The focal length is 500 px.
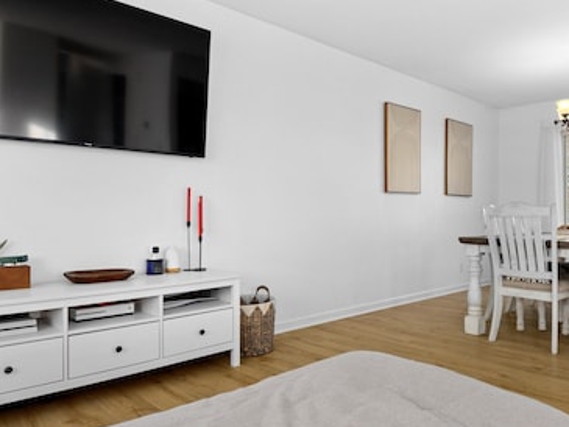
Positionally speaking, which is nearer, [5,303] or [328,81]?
[5,303]

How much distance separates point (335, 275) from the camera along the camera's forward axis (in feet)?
14.6

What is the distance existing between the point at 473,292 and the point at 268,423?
2.92 metres

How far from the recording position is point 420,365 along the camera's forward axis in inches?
64.5

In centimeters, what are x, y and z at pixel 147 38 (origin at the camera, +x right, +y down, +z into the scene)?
(-84, -109, 311)

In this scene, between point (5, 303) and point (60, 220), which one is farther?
point (60, 220)

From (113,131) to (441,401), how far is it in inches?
94.3

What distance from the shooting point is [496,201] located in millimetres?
6726

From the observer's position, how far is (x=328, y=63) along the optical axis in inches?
171

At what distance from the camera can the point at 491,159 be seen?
663 centimetres

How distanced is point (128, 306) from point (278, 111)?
6.29 feet

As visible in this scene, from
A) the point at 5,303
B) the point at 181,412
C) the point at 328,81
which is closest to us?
the point at 181,412

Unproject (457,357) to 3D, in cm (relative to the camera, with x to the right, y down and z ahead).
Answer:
(112, 92, 323)

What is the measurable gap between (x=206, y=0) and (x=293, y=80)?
3.07 feet

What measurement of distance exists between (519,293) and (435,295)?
2065 millimetres

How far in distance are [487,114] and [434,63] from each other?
2191mm

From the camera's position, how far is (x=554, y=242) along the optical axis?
10.5ft

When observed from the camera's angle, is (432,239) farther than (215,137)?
Yes

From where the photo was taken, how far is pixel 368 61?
15.5ft

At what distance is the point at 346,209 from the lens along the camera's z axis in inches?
179

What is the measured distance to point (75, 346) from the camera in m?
2.56

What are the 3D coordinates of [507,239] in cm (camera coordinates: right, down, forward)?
(158, 18, 347)

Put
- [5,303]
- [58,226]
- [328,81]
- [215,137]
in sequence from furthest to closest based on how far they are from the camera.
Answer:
1. [328,81]
2. [215,137]
3. [58,226]
4. [5,303]
